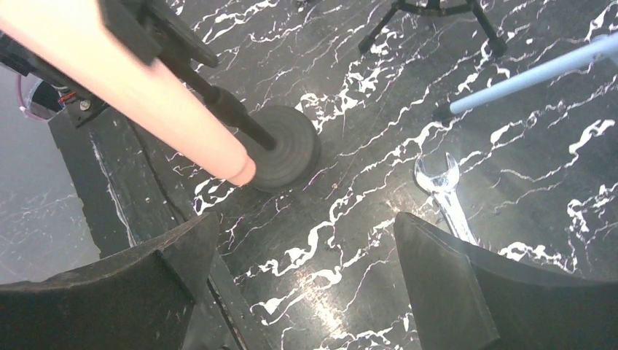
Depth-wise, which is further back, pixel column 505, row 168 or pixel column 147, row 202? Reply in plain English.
Of the pair pixel column 505, row 168 and pixel column 147, row 202, the one farther out is pixel column 147, row 202.
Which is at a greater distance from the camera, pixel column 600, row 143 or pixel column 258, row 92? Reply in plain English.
Between pixel column 600, row 143 and pixel column 258, row 92, the more distant from the lens is pixel column 258, row 92.
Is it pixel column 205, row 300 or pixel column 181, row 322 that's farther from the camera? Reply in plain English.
Of the two, pixel column 205, row 300 and pixel column 181, row 322, the farther is pixel column 205, row 300.
